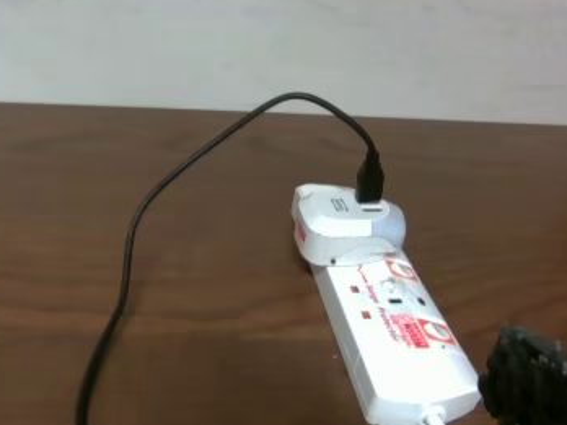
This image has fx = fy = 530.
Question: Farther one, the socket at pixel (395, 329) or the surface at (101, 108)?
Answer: the surface at (101, 108)

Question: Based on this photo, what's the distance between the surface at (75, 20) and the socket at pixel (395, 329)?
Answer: around 44.3 cm

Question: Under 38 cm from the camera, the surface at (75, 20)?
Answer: nope

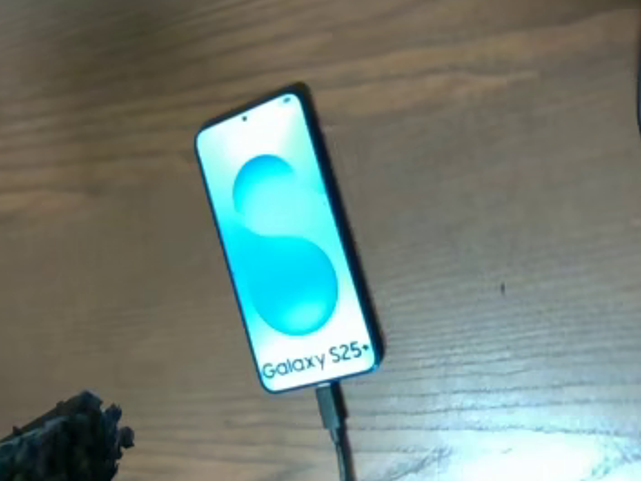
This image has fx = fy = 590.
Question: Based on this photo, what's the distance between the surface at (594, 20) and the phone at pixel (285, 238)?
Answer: around 19.1 cm

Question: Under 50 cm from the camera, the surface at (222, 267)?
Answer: yep

